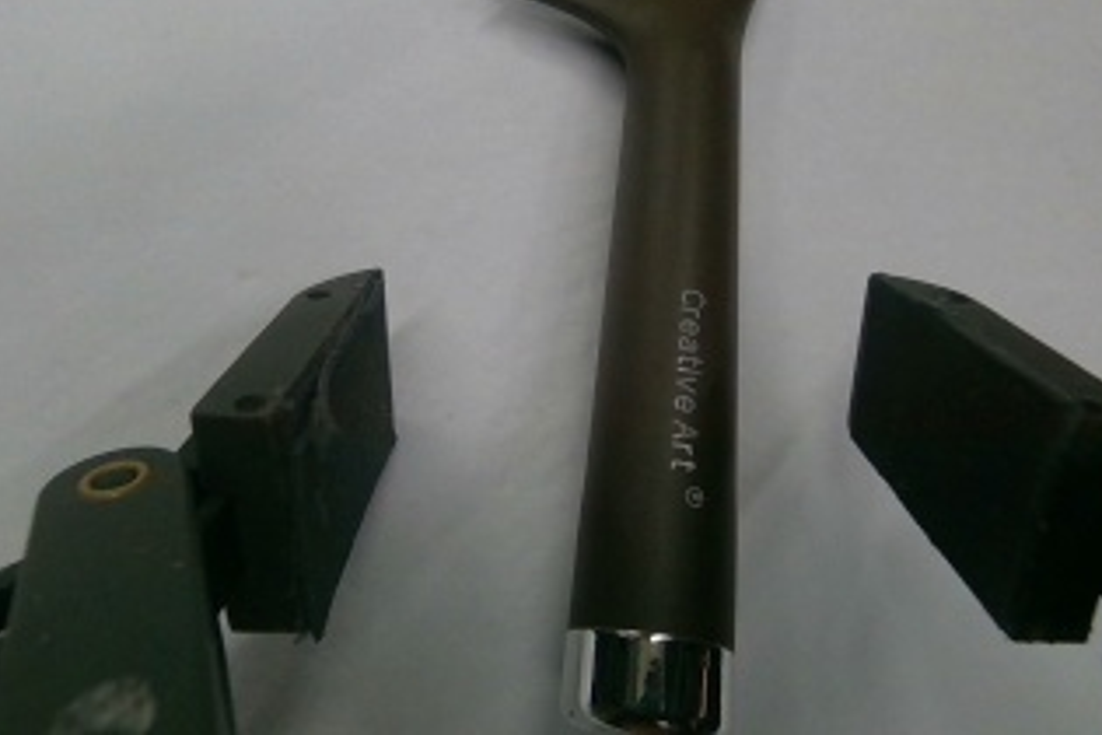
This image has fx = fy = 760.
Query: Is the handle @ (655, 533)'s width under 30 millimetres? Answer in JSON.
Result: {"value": true}
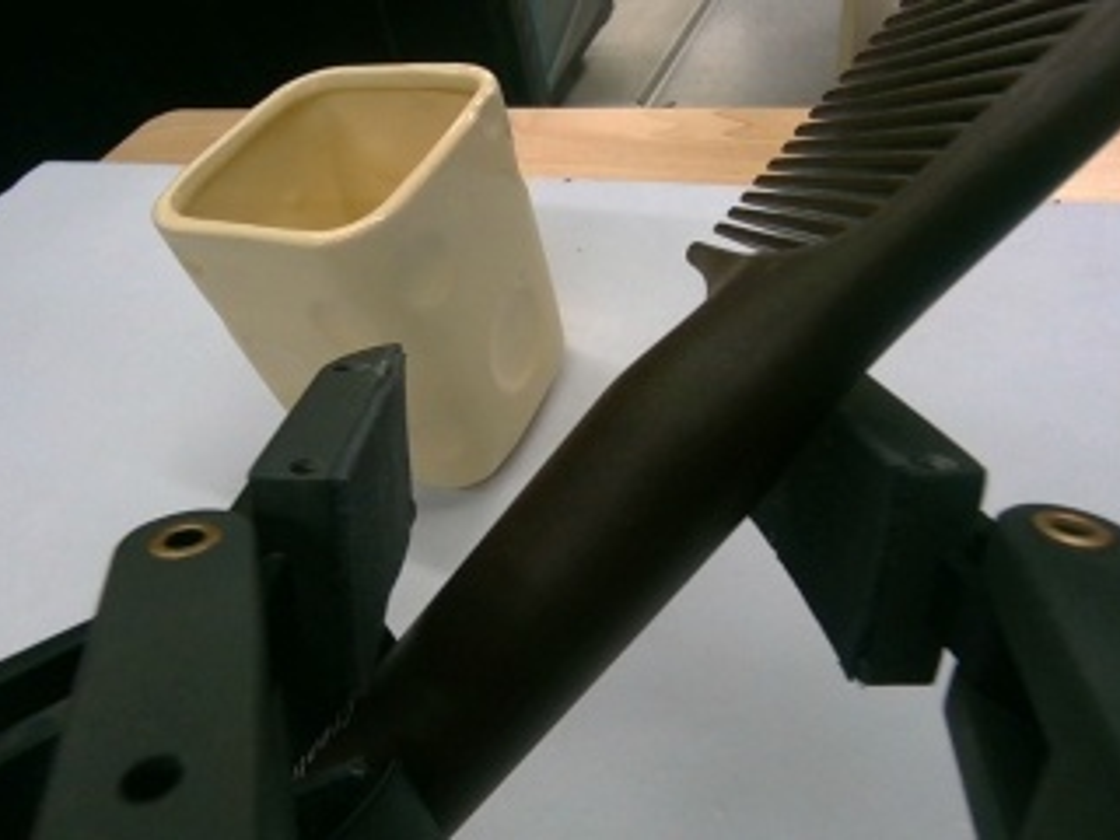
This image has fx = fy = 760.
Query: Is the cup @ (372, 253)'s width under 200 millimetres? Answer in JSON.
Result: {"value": true}
